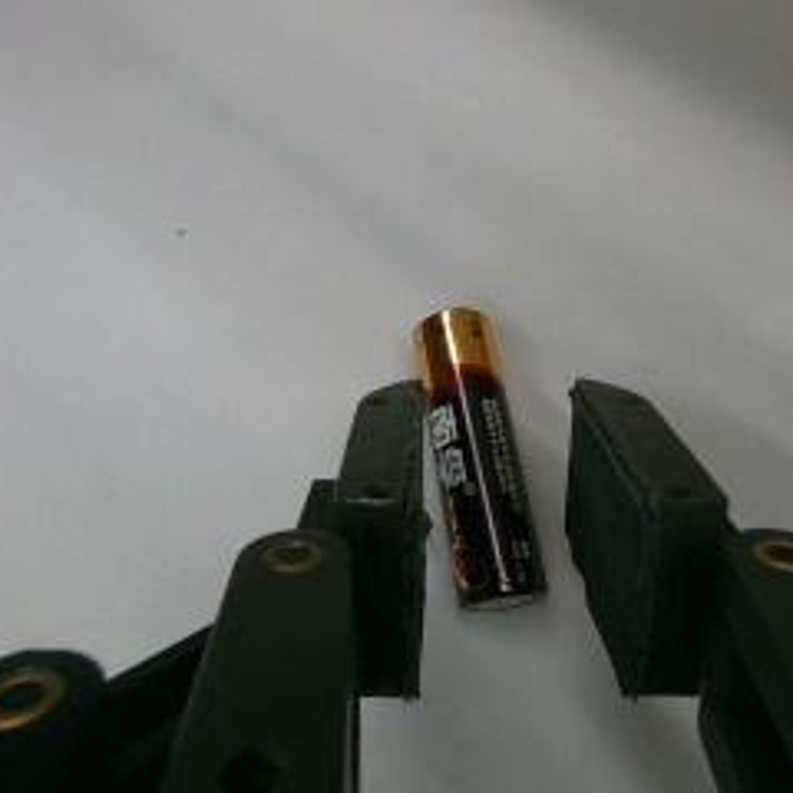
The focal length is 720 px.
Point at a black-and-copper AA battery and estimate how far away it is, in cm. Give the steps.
Location: (493, 553)
Endpoints: (446, 313), (505, 604)
Span in pixels = sqrt((505 - 446)^2 + (604 - 313)^2) = 297 px
True span ≈ 4.8 cm
Depth = focal length * true span / span in pixels = 720 * 4.8 / 297 = 11.6 cm
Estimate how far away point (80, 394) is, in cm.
13.9
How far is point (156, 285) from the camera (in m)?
0.15
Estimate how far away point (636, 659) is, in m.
0.07
